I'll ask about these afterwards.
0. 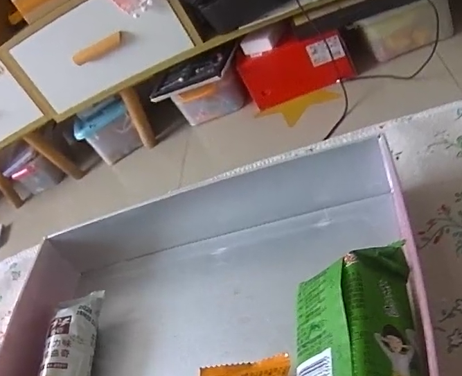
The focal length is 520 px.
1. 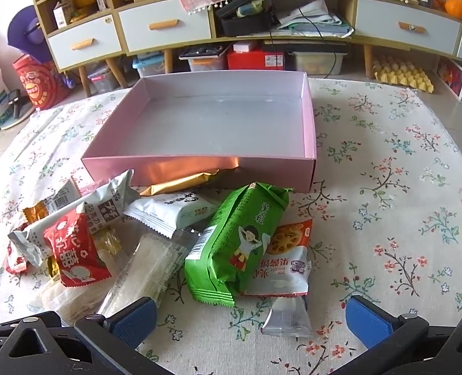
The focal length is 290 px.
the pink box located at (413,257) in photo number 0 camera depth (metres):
0.220
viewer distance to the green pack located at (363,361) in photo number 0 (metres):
0.183
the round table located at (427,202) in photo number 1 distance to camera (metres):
0.262
